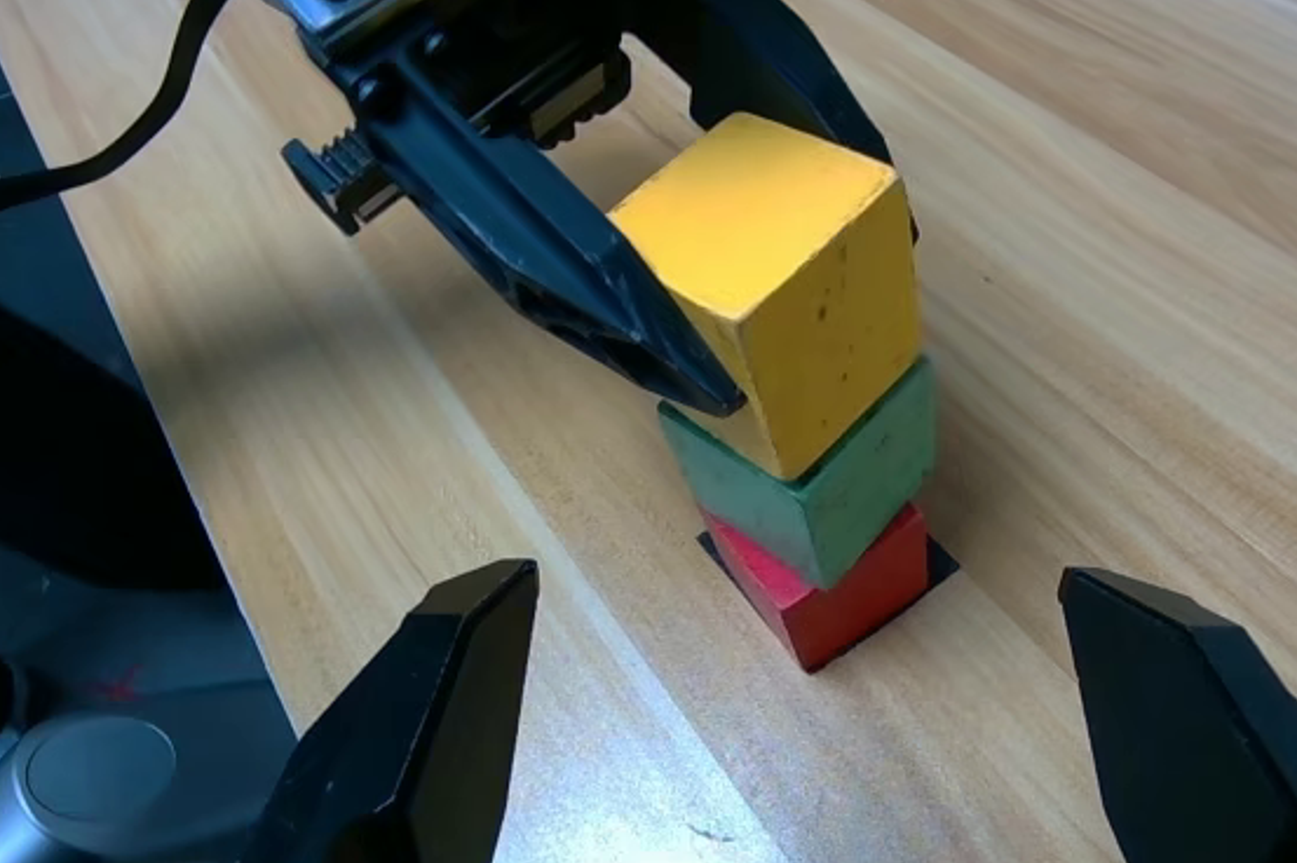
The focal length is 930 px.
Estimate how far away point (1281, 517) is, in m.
0.225
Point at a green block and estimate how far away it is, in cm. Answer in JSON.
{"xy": [815, 521], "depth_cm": 18.5}
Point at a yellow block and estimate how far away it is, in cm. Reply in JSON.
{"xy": [772, 228], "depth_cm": 15.1}
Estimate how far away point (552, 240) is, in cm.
15.0
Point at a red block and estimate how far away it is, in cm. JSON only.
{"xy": [819, 622], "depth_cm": 22.0}
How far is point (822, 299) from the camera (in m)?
0.153
